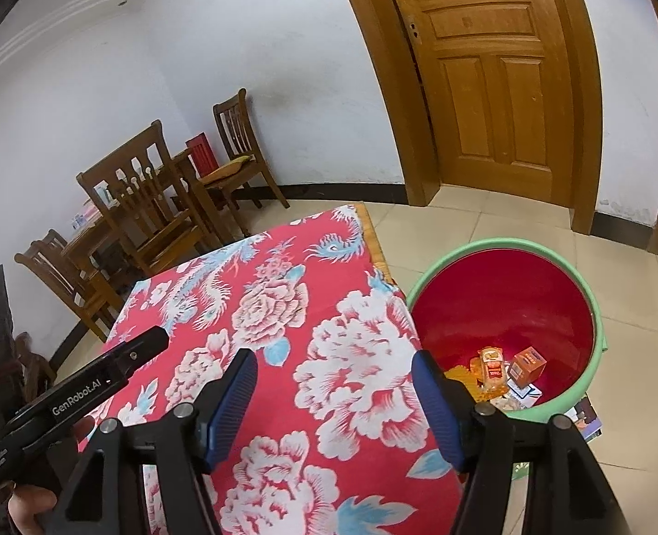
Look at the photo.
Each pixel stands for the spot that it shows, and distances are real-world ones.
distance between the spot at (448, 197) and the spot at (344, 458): 150 cm.
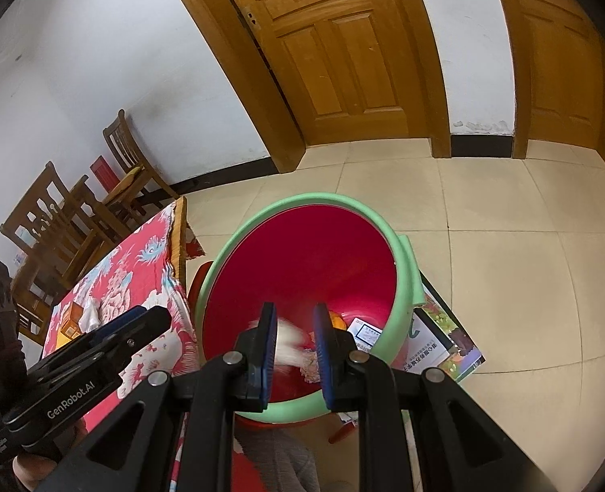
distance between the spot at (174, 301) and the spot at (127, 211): 159 cm.
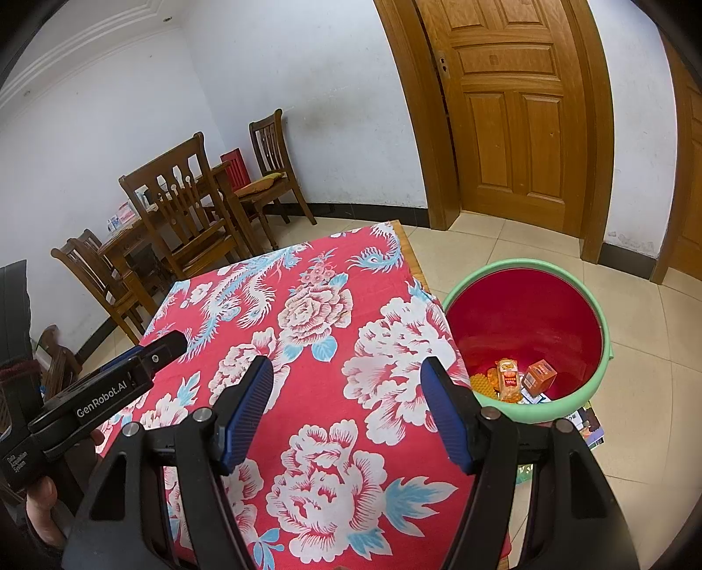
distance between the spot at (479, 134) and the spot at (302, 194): 139 cm.
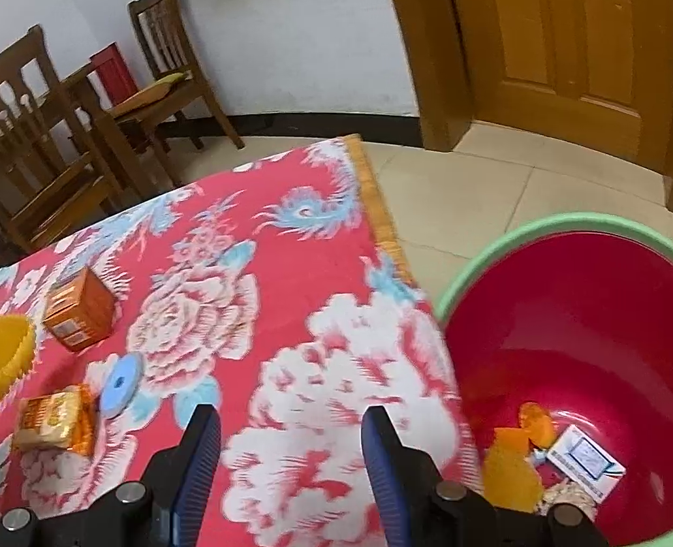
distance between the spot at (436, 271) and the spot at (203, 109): 157 cm.
